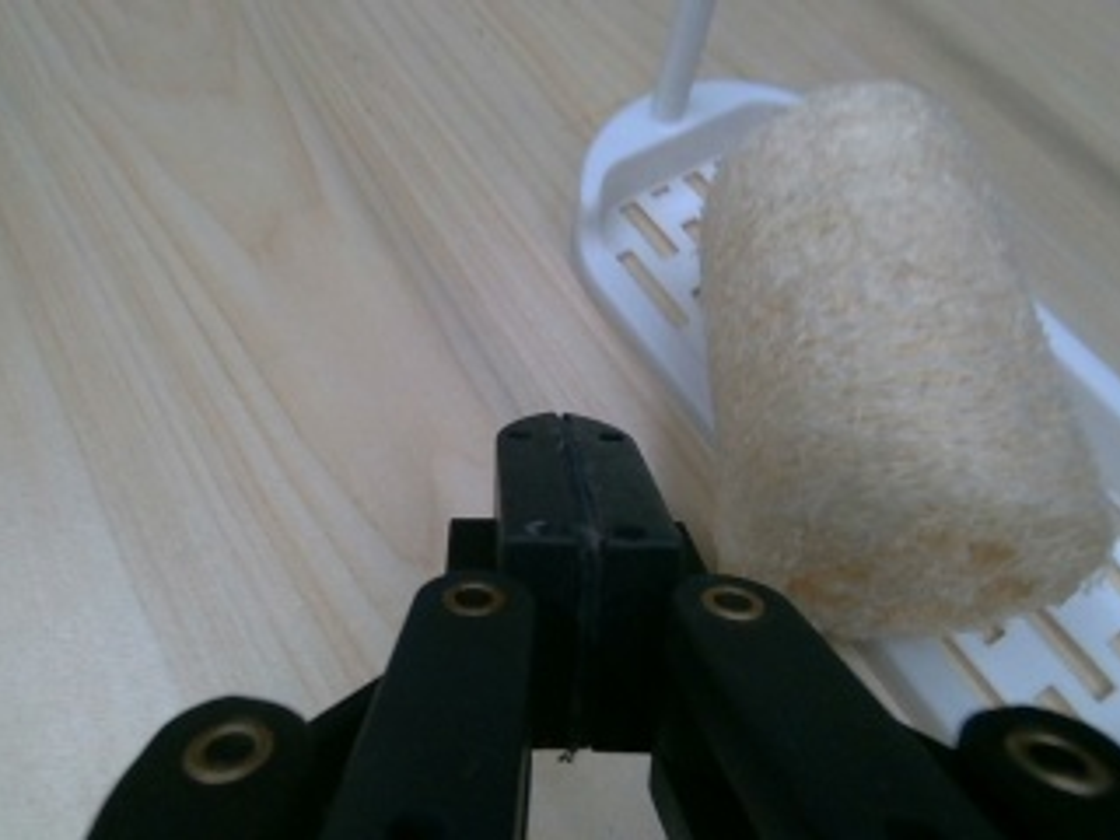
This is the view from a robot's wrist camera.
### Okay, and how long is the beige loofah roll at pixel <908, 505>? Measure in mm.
It's about 84 millimetres long.

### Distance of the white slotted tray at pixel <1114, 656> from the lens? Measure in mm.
About 131 millimetres from the camera.

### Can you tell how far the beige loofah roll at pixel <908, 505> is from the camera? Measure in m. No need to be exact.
The beige loofah roll at pixel <908, 505> sits about 0.10 metres away.

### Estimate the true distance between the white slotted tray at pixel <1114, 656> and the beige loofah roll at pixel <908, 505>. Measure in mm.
Just about 69 millimetres.

